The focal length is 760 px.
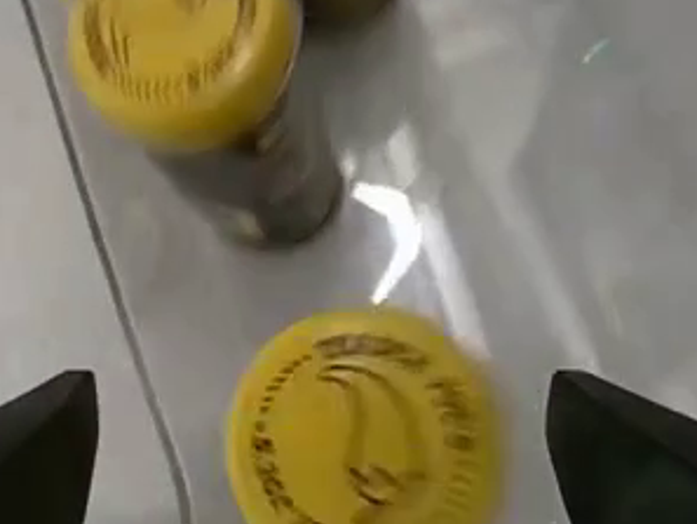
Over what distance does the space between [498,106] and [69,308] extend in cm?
16.6

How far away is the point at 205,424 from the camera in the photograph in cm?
25.0

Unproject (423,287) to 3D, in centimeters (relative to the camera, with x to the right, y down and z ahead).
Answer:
(2.4, 0.9, 25.5)

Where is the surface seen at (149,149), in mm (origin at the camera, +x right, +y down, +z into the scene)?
(-45, -25, 168)

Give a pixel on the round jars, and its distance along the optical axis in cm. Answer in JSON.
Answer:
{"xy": [362, 445], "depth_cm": 13.3}

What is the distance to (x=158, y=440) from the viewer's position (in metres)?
0.250

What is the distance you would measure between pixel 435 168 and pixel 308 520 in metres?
0.158

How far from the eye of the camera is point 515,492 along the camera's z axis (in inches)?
9.32

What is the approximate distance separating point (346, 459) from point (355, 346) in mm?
20

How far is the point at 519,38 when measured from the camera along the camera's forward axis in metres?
0.273

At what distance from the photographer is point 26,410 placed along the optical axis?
0.278 ft

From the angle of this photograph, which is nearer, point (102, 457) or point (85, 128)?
point (102, 457)

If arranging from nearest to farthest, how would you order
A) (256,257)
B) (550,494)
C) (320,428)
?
(320,428)
(550,494)
(256,257)

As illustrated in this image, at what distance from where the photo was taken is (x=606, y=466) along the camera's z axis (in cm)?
9.4

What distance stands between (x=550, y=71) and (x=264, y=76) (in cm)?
14.6

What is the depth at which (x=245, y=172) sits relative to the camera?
7.39 inches

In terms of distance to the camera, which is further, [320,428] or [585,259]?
[585,259]

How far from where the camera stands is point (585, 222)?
255mm
